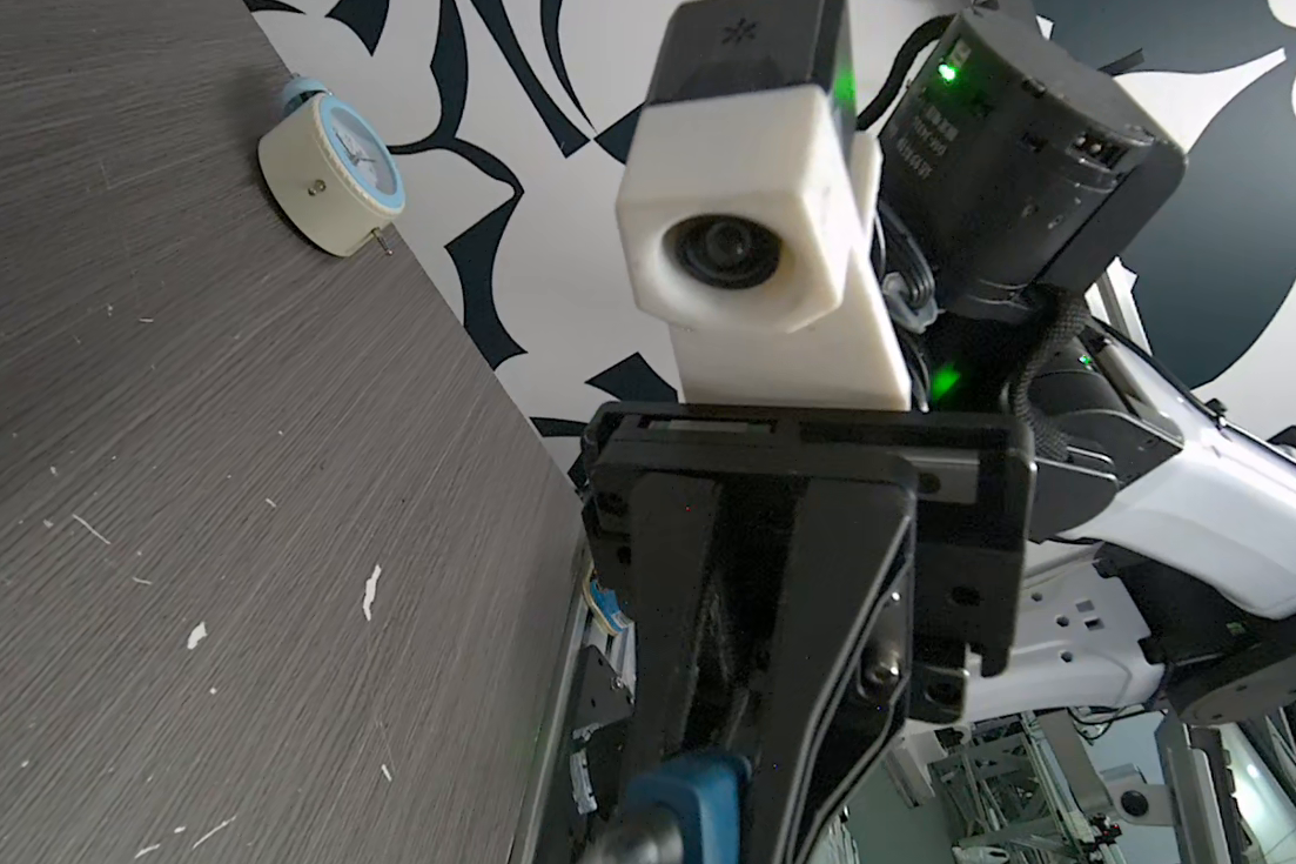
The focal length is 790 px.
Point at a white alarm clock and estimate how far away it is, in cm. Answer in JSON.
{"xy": [331, 171], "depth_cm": 47.8}
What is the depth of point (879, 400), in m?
0.17
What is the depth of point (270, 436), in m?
0.41
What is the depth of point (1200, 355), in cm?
64.1
